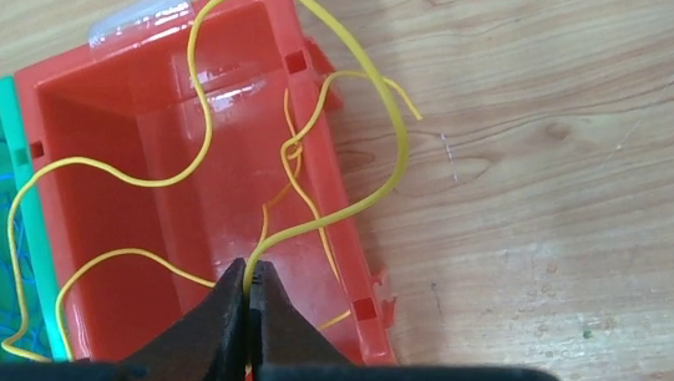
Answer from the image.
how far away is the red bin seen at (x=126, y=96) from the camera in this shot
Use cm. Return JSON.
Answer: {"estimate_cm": 24.2}
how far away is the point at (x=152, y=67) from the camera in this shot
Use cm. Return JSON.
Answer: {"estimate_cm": 22.0}
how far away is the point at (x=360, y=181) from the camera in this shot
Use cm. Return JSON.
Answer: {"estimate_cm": 26.1}
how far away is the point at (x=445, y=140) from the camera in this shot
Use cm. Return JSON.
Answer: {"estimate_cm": 25.5}
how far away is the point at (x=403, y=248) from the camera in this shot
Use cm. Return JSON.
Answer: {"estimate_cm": 25.7}
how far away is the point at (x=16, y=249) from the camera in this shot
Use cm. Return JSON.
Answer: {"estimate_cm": 28.5}
